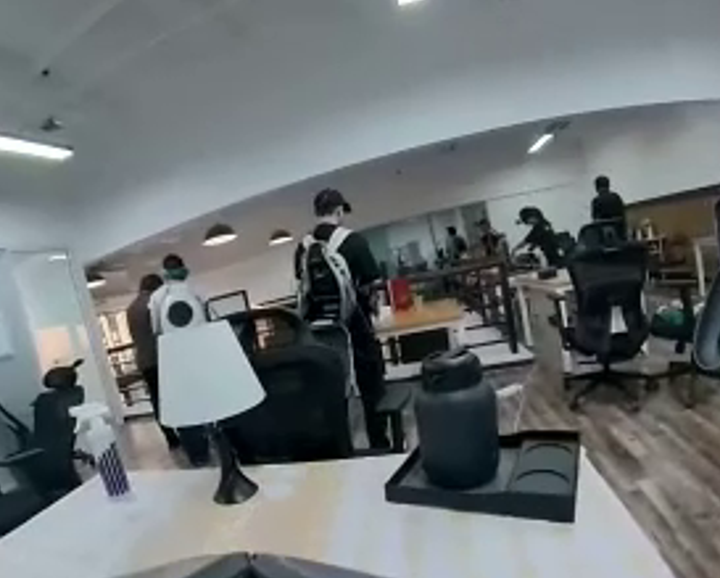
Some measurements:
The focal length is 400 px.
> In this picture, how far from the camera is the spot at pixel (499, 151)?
I'd say 215.7 in.
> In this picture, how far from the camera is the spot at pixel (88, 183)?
I'd say 159.3 in.
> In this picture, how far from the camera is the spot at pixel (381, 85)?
I'd say 142.4 in.
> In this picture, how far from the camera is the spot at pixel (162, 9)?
I'd say 111.5 in.
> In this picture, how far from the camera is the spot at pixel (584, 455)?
I'd say 26.4 in.
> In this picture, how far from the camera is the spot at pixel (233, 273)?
I'd say 224.9 in.
